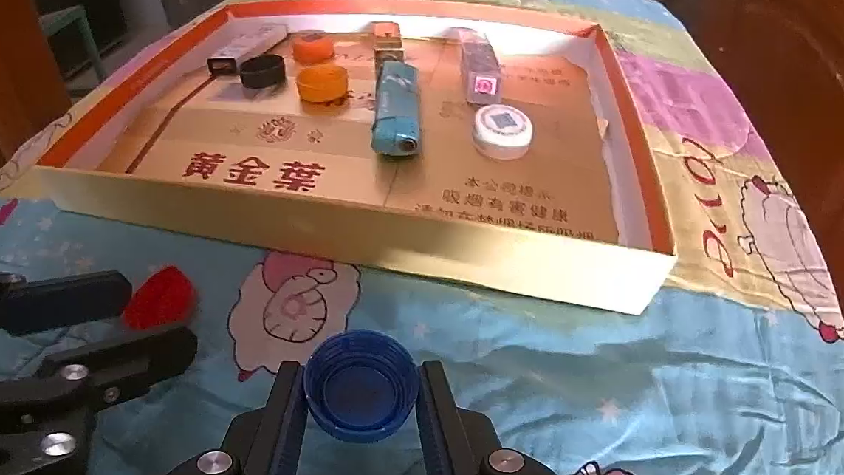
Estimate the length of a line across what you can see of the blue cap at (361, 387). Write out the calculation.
Actual span ≈ 3.1 cm
Edge pixels: (361, 329), (361, 443)
Span in the image = 443 − 329 = 114 px
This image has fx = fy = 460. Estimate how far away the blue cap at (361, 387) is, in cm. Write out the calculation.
Distance = focal length × actual span / span in the image = 460 × 3.1 / 114 = 12.5 cm
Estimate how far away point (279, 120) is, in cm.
24.1
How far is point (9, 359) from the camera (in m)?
0.156
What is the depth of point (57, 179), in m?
0.196
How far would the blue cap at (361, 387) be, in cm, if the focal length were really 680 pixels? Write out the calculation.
Distance = focal length × actual span / span in the image = 680 × 3.1 / 114 = 18.5 cm
